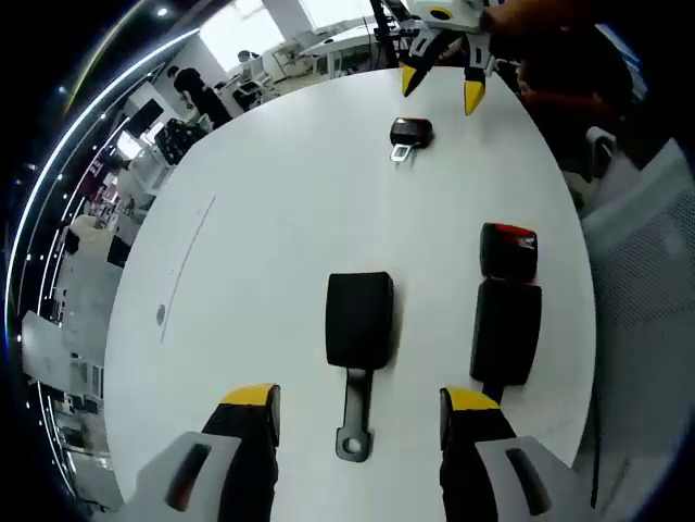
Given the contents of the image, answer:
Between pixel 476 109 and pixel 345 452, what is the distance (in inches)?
19.84

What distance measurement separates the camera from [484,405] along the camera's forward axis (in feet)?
0.256

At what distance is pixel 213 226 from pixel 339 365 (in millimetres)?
337

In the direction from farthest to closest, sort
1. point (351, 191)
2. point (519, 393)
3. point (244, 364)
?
point (351, 191) > point (244, 364) > point (519, 393)

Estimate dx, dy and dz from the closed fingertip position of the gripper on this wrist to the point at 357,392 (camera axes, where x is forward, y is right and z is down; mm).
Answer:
(58, -4, 36)

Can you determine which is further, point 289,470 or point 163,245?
point 163,245

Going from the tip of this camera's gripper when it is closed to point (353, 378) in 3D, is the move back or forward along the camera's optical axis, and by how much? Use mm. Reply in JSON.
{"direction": "forward", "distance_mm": 63}

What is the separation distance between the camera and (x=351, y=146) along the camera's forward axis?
310 millimetres

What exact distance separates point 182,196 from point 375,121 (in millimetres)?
547

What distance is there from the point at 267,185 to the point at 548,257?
395mm

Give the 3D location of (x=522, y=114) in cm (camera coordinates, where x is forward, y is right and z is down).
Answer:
(25.4, 29.3, -28.9)

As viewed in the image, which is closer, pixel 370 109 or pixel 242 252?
pixel 242 252

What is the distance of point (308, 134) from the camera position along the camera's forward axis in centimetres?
36.6

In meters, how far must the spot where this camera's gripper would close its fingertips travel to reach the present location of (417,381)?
0.075

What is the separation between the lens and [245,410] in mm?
69

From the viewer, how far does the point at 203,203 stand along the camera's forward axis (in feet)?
1.311

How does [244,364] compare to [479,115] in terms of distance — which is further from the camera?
[479,115]

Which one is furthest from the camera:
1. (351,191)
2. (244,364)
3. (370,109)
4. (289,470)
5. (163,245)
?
(163,245)

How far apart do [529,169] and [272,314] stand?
0.361 metres

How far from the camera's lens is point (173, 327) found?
0.289 m

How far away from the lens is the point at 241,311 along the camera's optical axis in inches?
9.87

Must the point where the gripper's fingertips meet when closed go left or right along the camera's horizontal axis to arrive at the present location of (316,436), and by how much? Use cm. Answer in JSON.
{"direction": "left", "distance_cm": 4.2}

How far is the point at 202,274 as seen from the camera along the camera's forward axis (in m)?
0.305

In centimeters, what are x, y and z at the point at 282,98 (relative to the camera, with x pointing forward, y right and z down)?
(55.3, -24.6, -57.9)

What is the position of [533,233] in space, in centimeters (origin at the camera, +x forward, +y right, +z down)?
(15.6, 15.2, -3.8)

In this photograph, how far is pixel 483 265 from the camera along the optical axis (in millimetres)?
172

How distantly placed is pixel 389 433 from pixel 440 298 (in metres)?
0.124
